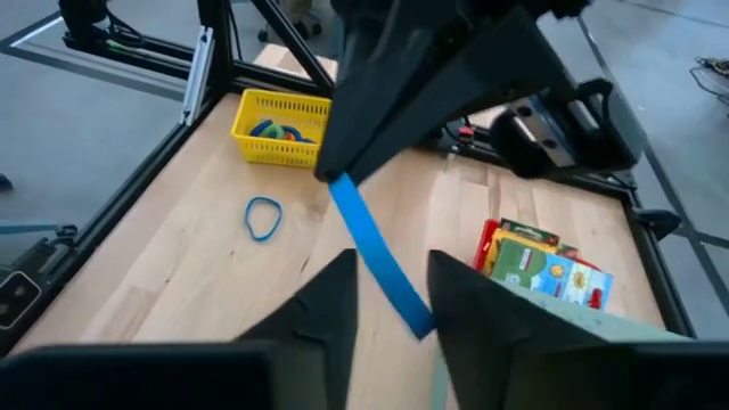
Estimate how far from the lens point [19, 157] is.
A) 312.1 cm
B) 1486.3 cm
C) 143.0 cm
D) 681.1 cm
C) 143.0 cm
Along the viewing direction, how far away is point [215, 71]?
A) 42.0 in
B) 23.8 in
B) 23.8 in
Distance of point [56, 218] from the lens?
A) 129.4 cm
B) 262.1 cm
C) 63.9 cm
A) 129.4 cm
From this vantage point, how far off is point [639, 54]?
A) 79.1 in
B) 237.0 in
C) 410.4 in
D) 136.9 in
D) 136.9 in
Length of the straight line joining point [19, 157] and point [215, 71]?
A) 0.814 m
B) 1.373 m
B) 1.373 m
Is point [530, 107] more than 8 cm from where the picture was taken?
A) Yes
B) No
A) Yes
